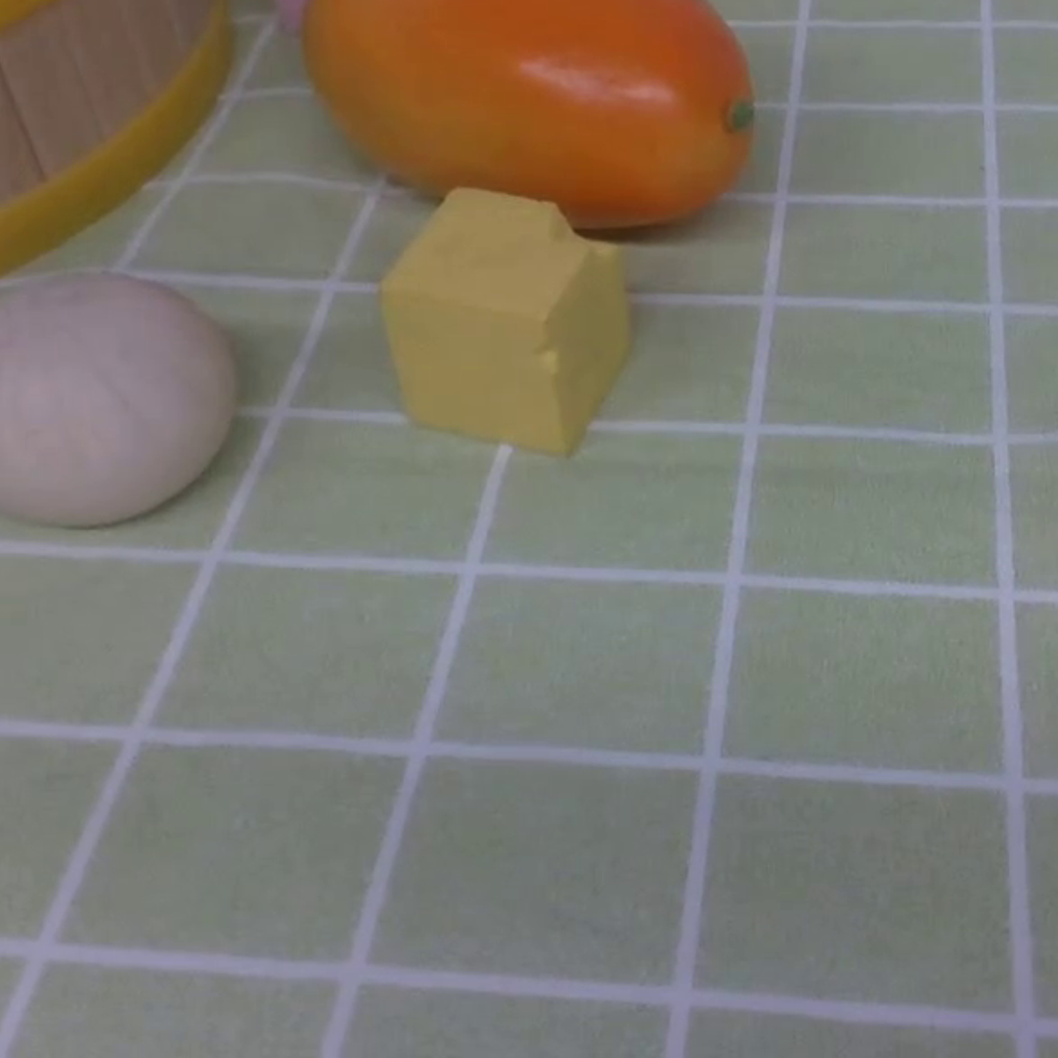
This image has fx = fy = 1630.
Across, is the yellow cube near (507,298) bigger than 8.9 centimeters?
no

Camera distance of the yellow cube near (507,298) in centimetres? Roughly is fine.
30

